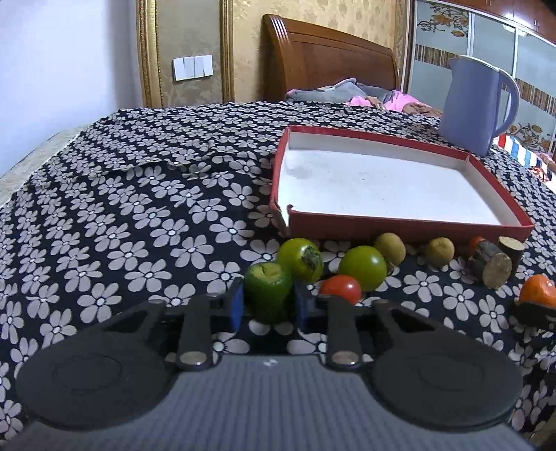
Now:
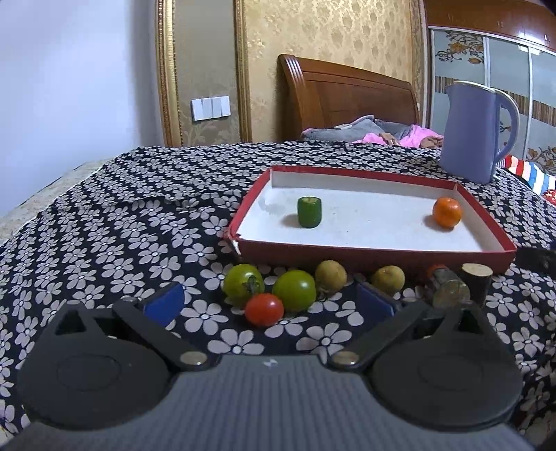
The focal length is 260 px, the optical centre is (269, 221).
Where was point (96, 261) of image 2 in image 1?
[96, 248]
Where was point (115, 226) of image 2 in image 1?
[110, 201]
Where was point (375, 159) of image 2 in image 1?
[378, 123]
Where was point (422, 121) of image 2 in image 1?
[400, 87]
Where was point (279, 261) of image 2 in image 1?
[330, 234]
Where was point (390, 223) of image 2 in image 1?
[418, 191]
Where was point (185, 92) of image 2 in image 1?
[167, 51]
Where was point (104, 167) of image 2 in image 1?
[82, 133]
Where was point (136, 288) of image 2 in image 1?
[163, 283]
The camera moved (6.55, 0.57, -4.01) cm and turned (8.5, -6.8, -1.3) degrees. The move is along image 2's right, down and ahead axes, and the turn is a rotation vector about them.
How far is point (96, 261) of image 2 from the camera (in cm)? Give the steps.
In image 1: (96, 248)
Lens distortion: too large to triangulate
Estimated depth ~ 24.8 cm
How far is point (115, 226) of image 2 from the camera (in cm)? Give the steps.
In image 1: (110, 201)
Lens distortion: too large to triangulate
Estimated depth ~ 31.8 cm
